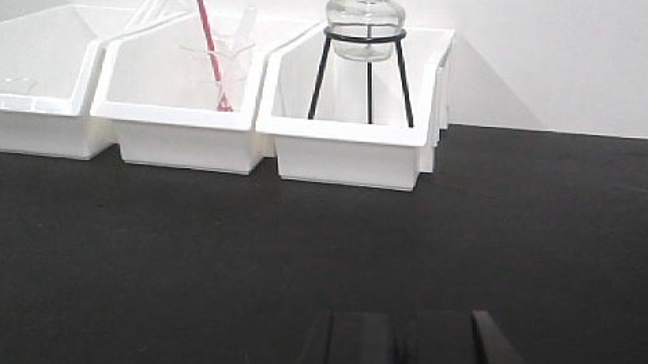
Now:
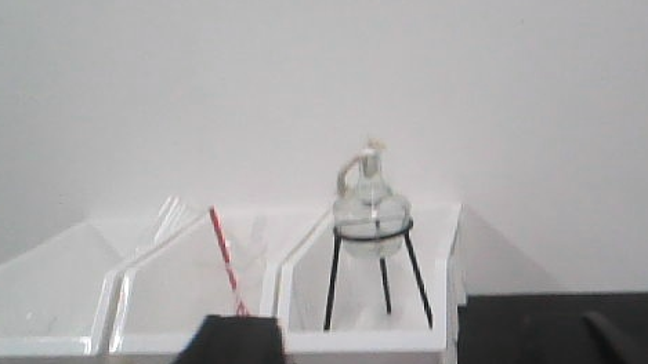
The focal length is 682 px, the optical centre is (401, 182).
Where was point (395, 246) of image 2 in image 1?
[386, 51]
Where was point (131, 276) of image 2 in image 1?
[115, 49]
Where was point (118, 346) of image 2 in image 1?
[98, 110]
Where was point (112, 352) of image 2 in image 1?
[93, 115]
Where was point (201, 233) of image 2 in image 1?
[187, 24]
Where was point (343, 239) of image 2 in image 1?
[334, 38]
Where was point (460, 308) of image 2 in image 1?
[442, 129]
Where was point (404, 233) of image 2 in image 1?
[395, 40]
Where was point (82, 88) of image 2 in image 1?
out of view
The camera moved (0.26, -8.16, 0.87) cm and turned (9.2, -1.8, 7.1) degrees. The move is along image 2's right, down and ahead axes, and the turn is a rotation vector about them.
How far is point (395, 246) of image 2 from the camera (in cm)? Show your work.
Same point in image 1: (386, 51)
Lens distortion: small
Without the rotation = (386, 51) rotated by (-9.2, 1.8, -7.1) degrees = (398, 163)
Disparity in y = 163 - 246 = -83 px
Pixels from centre = 163 - 182 = -19 px
Depth = (focal length * move down - pixels from centre * move ahead) / disparity = (682 * (-8.16) - (-19) * 0.87) / (-83) = (-5565.12 - (-16.53)) / (-83) = -5548.59 / (-83) = 66.9 cm
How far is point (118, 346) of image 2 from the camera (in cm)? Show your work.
Same point in image 1: (98, 110)
Lens distortion: small
Without the rotation = (98, 110) rotated by (-9.2, 1.8, -7.1) degrees = (123, 256)
Disparity in y = 256 - 346 = -90 px
Pixels from centre = 256 - 182 = 74 px
Depth = (focal length * move down - pixels from centre * move ahead) / disparity = (682 * (-8.16) - 74 * 0.87) / (-90) = (-5565.12 - 64.38) / (-90) = -5629.5 / (-90) = 62.5 cm
